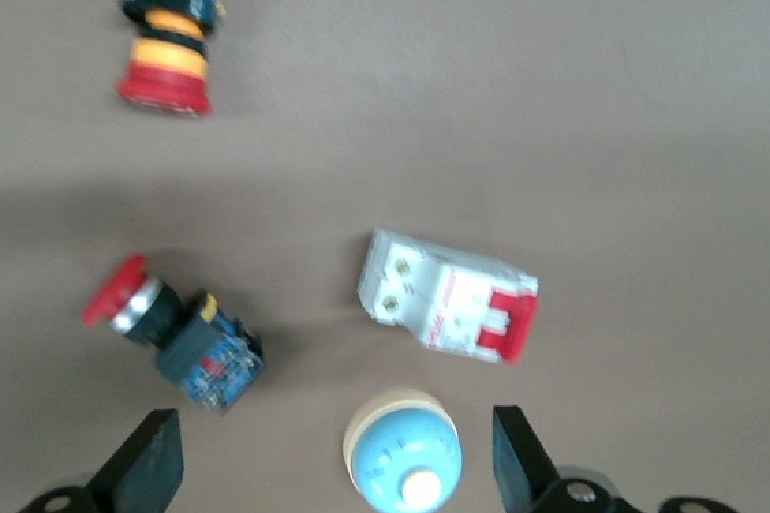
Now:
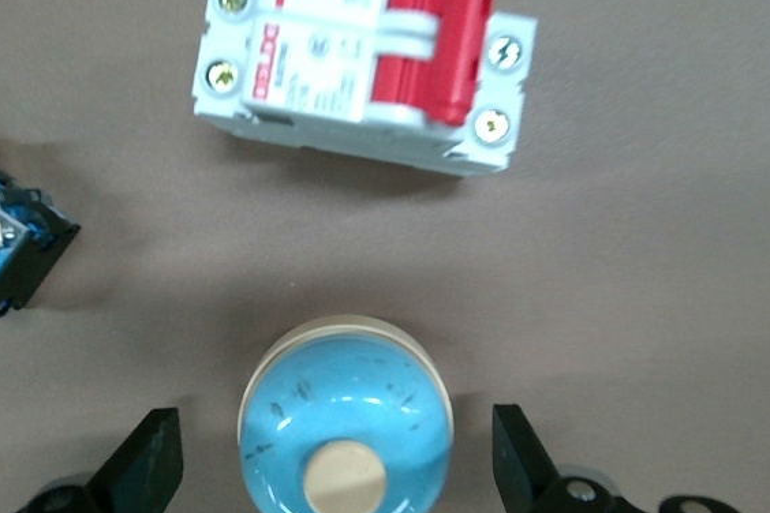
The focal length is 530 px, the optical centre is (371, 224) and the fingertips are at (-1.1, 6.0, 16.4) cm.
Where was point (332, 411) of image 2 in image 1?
[415, 454]
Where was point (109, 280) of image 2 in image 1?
[274, 370]
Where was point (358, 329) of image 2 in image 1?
[420, 403]
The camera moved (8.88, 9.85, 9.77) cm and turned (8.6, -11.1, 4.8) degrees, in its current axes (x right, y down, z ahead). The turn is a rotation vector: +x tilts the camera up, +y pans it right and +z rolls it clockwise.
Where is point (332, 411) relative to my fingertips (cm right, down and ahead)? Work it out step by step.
Same point in image 1: (415, 454)
Lens distortion: small
With the camera's turn undone = (415, 454) rotated by (-8.6, 11.1, -4.8) degrees = (555, 559)
Shift in x = 555 - 332 = 223 px
Pixels from centre = 555 - 371 = 184 px
Depth = (focal length * move right - pixels from centre * move ahead) / shift = (530 * 8.88 - 184 * 9.77) / 223 = (4706.4 - 1797.68) / 223 = 2908.72 / 223 = 13.0 cm
Right of the camera = (x - centre x) * depth / focal length = (332 - 371) * 13.0 / 530 = -1.0 cm
Down from the camera = (y - centre y) * depth / focal length = (411 - 224) * 13.0 / 530 = 4.6 cm
Offset = (right, down, depth) - fingertips = (-1.0, 4.6, 13.0) - (-1.1, 6.0, 16.4) = (0.1, -1.4, -3.4) cm
Between the fingers? maybe
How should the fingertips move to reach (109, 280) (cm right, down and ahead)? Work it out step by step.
Same point in image 1: (274, 370)
Lens distortion: small
With the camera's turn undone = (274, 370) rotated by (-8.6, 11.1, -4.8) degrees = (392, 461)
Shift in x = 392 - 109 = 283 px
Pixels from centre = 392 - 371 = 21 px
Depth = (focal length * move right - pixels from centre * move ahead) / shift = (530 * 8.88 - 21 * 9.77) / 283 = (4706.4 - 205.17) / 283 = 4501.23 / 283 = 15.9 cm
Right of the camera = (x - centre x) * depth / focal length = (109 - 371) * 15.9 / 530 = -7.9 cm
Down from the camera = (y - centre y) * depth / focal length = (280 - 224) * 15.9 / 530 = 1.7 cm
Offset = (right, down, depth) - fingertips = (-7.9, 1.7, 15.9) - (-1.1, 6.0, 16.4) = (-6.8, -4.3, -0.5) cm
Between the fingers? no
